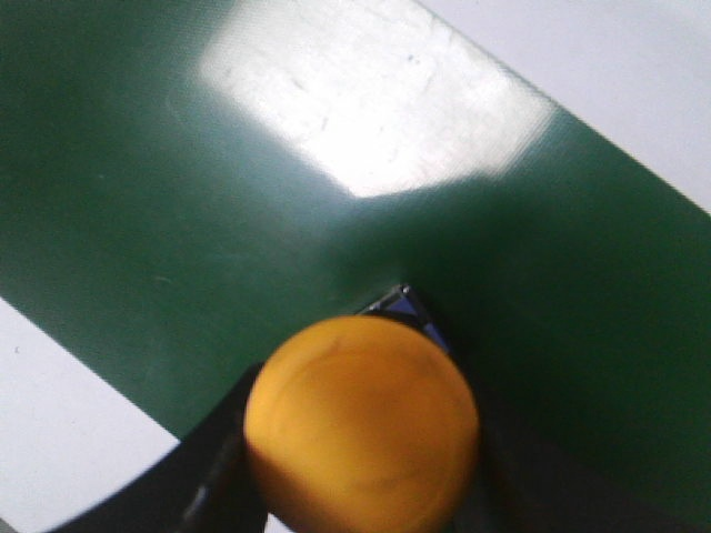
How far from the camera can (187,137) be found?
16.5 cm

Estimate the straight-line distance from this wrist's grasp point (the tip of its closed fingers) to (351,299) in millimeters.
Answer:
50

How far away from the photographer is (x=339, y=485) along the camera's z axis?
0.256 feet

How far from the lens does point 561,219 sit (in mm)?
154

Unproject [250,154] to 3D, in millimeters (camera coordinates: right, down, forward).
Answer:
(-30, -29, 163)

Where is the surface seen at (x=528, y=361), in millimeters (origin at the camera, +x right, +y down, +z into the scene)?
(51, 31, 158)

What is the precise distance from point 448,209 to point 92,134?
0.110 meters

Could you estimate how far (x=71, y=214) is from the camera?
171 mm

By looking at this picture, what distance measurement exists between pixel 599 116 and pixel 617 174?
0.259ft

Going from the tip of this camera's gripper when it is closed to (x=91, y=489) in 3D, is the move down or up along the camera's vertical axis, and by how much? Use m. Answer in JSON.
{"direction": "down", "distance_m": 0.077}

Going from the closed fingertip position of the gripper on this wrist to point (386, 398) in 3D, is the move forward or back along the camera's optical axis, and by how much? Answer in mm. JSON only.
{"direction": "back", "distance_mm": 35}

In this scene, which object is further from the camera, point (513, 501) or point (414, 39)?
point (414, 39)

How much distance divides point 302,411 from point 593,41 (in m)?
0.201

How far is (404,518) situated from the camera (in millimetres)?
77

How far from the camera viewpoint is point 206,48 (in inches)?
6.40

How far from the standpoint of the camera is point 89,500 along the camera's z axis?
0.840ft

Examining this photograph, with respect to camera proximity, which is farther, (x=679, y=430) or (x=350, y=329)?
(x=679, y=430)

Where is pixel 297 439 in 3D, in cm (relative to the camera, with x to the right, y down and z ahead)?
(-0.8, 2.7, 8.0)

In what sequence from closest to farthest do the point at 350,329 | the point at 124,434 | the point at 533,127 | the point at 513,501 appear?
the point at 513,501, the point at 350,329, the point at 533,127, the point at 124,434

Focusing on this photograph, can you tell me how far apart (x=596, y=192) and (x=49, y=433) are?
25.3 centimetres

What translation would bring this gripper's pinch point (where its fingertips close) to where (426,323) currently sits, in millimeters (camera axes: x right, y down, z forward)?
(17, -13, 32)

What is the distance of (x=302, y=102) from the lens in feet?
0.525

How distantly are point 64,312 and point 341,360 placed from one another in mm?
125

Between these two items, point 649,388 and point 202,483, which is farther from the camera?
point 649,388

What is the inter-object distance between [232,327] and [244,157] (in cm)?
5.2

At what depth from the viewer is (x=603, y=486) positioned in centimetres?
6.9

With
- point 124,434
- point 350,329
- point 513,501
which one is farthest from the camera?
point 124,434
